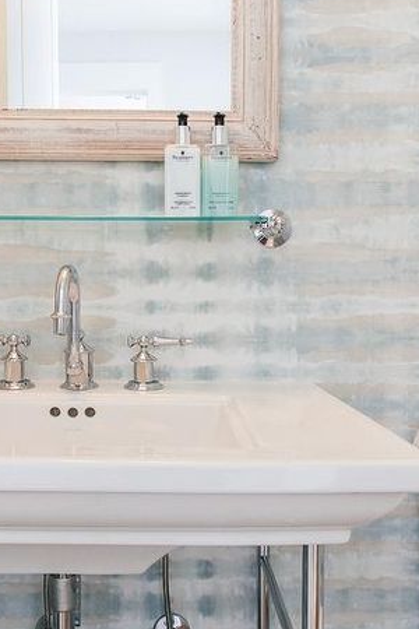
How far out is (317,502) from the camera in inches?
30.2

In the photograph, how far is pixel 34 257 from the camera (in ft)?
4.22

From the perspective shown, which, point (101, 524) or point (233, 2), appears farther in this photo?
point (233, 2)

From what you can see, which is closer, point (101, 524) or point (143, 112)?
point (101, 524)

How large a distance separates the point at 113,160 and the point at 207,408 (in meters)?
0.45

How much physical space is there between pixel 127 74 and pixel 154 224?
0.25 m

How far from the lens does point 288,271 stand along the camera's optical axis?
1310 mm

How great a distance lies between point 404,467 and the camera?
76 centimetres

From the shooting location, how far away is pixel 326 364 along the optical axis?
4.32 feet

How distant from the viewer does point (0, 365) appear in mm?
1286

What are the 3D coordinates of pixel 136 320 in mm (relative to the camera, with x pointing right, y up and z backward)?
(-125, -11, -1295)

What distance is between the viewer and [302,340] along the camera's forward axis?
131 centimetres

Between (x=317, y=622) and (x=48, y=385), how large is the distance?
1.90 feet

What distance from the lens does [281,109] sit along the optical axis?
1298 mm

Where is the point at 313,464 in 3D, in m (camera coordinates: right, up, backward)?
(0.10, -0.15, -0.76)

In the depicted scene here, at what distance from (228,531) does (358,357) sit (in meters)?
0.59

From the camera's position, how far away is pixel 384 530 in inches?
52.4

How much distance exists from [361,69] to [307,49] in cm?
10

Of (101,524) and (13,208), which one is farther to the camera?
(13,208)

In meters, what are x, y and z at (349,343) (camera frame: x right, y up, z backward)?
(0.24, -0.05, -1.32)

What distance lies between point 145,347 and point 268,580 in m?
0.42
